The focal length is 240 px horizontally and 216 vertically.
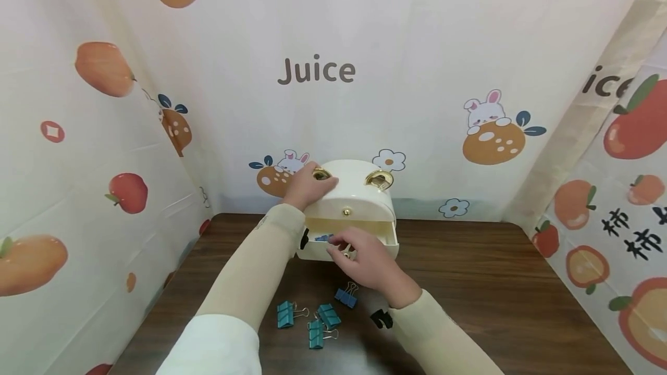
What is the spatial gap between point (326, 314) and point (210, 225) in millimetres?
516

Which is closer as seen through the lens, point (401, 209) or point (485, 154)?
point (485, 154)

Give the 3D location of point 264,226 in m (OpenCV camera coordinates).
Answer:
(-0.115, 0.072, 0.403)

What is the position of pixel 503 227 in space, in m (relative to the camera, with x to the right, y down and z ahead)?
(0.537, 0.140, 0.765)

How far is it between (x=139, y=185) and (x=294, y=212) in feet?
1.272

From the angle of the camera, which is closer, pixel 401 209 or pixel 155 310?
pixel 155 310

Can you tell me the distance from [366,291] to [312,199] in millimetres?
280

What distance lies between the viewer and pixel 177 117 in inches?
24.18

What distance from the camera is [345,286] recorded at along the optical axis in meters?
0.581

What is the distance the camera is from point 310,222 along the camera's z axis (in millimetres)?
620

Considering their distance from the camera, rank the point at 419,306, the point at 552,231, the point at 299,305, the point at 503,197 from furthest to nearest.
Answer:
the point at 503,197
the point at 552,231
the point at 299,305
the point at 419,306

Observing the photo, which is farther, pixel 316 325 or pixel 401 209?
pixel 401 209

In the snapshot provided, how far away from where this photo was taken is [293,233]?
0.413 meters

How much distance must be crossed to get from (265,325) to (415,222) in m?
0.529

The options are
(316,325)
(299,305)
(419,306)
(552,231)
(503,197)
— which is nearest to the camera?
(419,306)

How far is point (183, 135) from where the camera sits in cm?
64.1

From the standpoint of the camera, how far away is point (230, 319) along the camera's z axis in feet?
0.922

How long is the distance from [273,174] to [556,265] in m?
0.800

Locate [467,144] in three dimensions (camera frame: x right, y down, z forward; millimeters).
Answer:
(340, -121, 613)

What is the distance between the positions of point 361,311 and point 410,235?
30.6 centimetres

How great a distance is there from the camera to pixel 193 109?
0.608 meters

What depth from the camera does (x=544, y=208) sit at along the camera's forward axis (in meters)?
0.657

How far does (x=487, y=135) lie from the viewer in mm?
589
